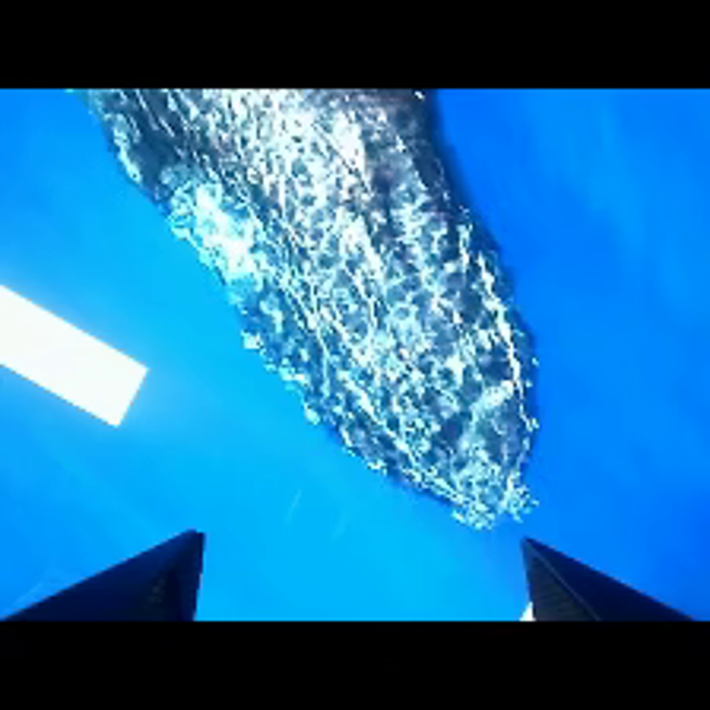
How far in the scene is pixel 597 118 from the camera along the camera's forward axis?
1.110 ft

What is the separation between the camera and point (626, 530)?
0.369 m

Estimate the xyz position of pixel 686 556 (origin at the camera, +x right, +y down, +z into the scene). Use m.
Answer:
(0.192, 0.082, 0.371)

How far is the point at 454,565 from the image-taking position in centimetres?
37.0

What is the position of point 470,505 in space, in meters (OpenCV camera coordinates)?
(0.081, 0.055, 0.366)

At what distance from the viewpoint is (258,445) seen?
35.9 centimetres

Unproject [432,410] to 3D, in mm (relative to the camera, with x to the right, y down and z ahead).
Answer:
(61, 7, 358)

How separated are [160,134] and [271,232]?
0.216ft

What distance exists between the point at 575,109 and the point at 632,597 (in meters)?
0.278

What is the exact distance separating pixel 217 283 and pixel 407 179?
0.101m

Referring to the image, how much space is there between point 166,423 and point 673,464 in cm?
25.3

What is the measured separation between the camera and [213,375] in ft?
1.159

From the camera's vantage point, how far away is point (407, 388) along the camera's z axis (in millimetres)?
356

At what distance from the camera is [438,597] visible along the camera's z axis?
0.372m

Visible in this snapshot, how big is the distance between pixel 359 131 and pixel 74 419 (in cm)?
19.2

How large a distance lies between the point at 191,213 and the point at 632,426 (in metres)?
0.238

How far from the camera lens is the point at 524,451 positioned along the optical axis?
14.26 inches

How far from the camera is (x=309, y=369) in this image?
35.3 centimetres
